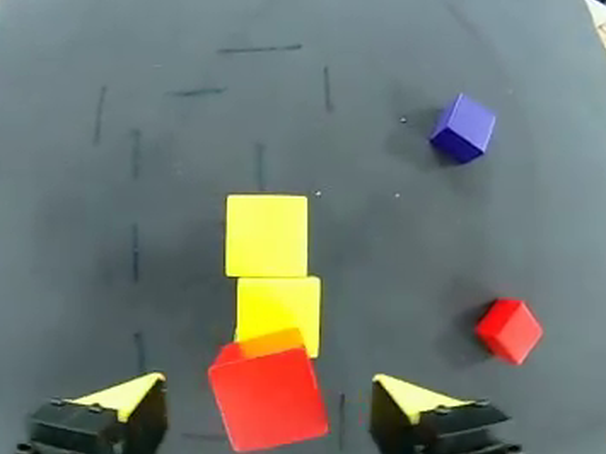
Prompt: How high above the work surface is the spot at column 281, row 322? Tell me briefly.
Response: Its height is 9cm.

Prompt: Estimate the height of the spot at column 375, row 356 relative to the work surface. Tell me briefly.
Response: Its height is 0cm.

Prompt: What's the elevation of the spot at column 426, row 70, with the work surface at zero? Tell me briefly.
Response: Its height is 0cm.

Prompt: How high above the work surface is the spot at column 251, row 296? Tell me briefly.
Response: It's 9cm up.

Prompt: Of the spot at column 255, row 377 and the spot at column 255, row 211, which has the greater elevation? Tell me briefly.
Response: The spot at column 255, row 377 is higher.

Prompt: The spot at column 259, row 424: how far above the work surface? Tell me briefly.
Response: It's 11cm up.

